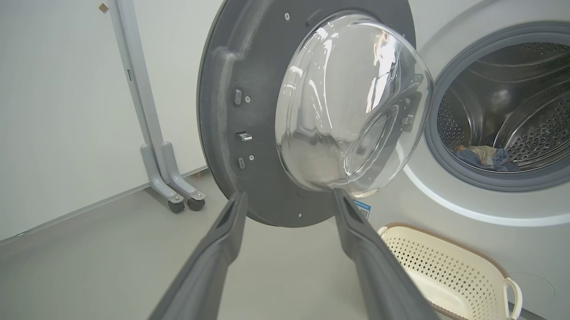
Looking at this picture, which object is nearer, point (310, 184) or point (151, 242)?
point (310, 184)

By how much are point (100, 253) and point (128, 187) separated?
0.908ft

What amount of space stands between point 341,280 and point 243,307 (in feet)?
0.844

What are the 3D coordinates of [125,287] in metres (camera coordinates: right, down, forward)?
(-0.405, 0.333, 0.531)

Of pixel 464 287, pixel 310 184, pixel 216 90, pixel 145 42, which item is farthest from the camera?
pixel 145 42

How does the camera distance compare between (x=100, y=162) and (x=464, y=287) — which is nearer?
(x=464, y=287)

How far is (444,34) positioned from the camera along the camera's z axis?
434 millimetres

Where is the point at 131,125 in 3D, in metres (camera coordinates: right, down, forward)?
(-0.563, -0.110, 0.780)

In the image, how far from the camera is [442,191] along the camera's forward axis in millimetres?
538

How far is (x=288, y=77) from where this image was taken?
0.270 metres

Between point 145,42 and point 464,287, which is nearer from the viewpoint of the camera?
point 464,287

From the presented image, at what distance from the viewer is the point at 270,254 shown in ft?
2.121

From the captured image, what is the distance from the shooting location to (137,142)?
0.813 meters

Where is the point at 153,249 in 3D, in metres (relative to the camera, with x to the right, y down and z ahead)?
(-0.398, 0.282, 0.642)

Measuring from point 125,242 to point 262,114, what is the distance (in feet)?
2.268

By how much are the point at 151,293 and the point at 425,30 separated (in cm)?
86.7

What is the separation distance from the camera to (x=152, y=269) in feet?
1.910

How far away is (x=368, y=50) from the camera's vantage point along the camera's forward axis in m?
0.282

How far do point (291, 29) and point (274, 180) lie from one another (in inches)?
7.92

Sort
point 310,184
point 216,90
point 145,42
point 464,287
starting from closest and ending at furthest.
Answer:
1. point 216,90
2. point 310,184
3. point 464,287
4. point 145,42

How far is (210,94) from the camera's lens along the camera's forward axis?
23.9 centimetres

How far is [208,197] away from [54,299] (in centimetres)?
50.2

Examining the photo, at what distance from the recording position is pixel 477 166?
1.814 ft
